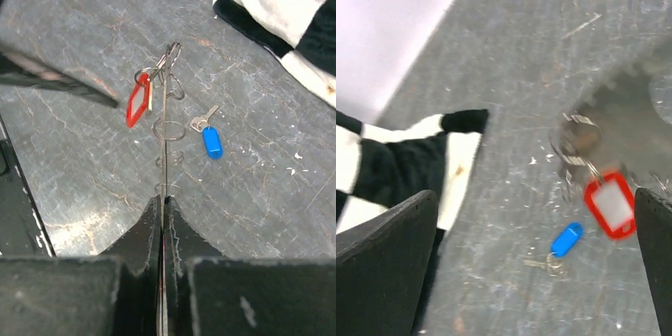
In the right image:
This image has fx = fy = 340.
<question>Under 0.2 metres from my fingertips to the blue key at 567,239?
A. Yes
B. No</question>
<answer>B.</answer>
